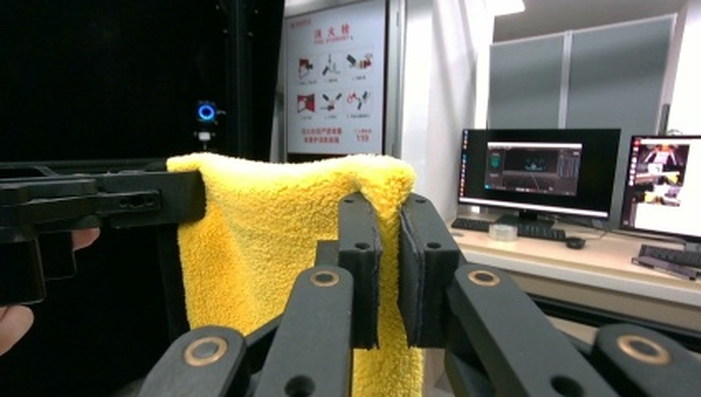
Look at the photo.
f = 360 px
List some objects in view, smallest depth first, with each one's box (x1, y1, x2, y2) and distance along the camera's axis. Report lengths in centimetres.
1. black keyboard: [638, 245, 701, 270], 111.7 cm
2. black computer monitor: [620, 136, 701, 245], 127.1 cm
3. black computer mouse: [565, 237, 585, 250], 128.6 cm
4. tape roll: [489, 223, 517, 242], 137.2 cm
5. white instruction poster: [284, 0, 385, 154], 150.5 cm
6. black computer monitor: [458, 129, 620, 225], 155.4 cm
7. black keyboard: [451, 218, 565, 242], 156.5 cm

